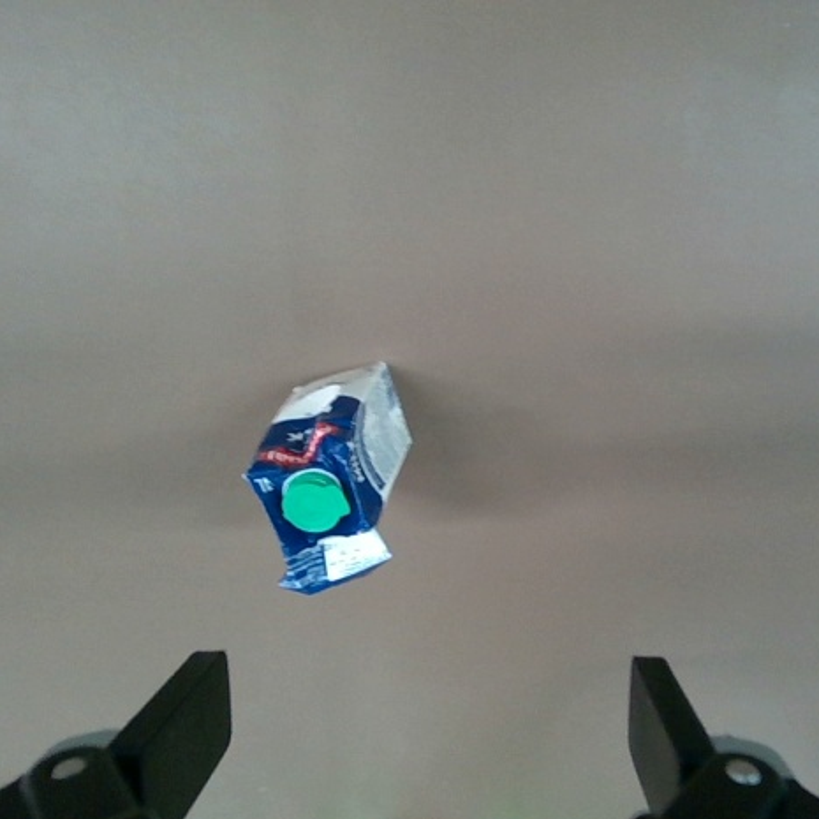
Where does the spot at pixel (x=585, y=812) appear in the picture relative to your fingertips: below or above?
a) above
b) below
b
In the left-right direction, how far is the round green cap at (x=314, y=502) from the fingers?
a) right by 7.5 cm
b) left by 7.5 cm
b
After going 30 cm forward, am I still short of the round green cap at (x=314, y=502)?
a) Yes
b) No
b
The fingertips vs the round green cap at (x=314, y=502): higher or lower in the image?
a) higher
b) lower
b
